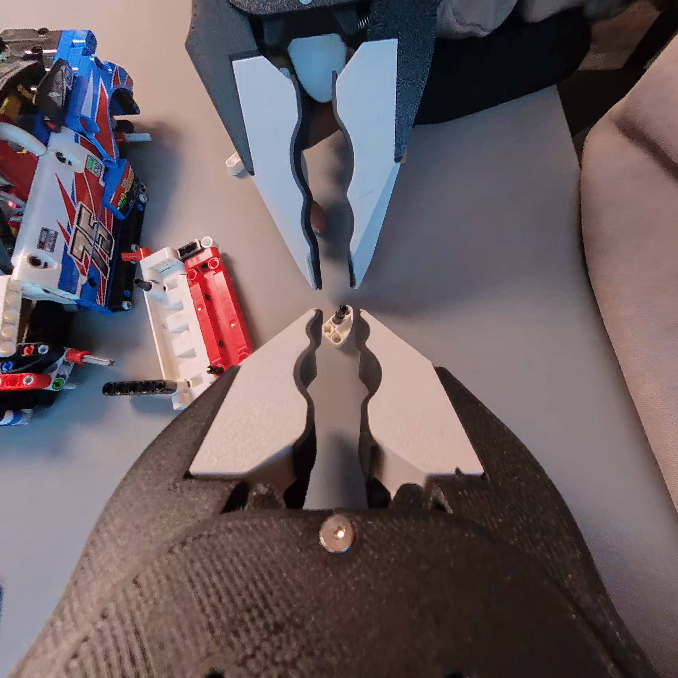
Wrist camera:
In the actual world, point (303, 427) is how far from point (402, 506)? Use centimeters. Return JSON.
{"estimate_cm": 3.0}
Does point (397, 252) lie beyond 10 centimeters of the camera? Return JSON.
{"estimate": true}
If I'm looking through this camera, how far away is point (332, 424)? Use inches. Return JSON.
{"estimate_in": 6.3}
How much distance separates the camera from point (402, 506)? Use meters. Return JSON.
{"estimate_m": 0.057}
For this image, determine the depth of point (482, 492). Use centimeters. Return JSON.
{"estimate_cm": 6.0}
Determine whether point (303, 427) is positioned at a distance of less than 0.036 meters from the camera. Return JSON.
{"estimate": false}
